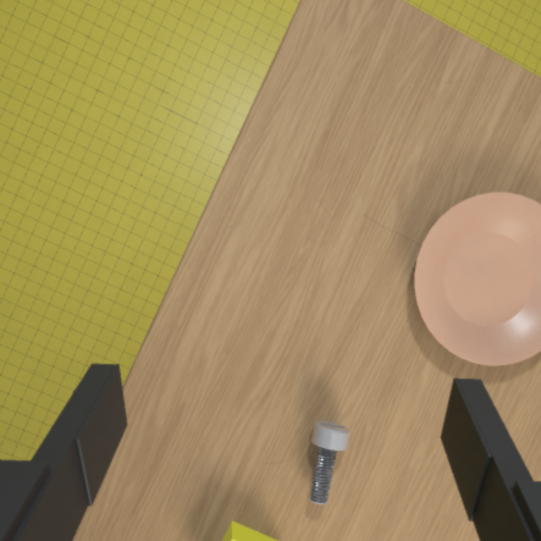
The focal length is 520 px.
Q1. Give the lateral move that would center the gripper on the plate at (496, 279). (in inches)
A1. right: 6.9 inches

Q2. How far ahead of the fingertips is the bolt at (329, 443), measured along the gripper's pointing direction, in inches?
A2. approximately 8.0 inches

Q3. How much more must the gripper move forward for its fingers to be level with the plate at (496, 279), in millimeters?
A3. approximately 298 millimeters

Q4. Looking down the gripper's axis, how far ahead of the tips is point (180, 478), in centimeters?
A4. approximately 20.1 centimeters

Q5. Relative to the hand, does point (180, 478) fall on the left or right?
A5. left

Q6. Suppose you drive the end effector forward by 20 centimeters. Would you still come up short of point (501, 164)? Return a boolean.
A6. true

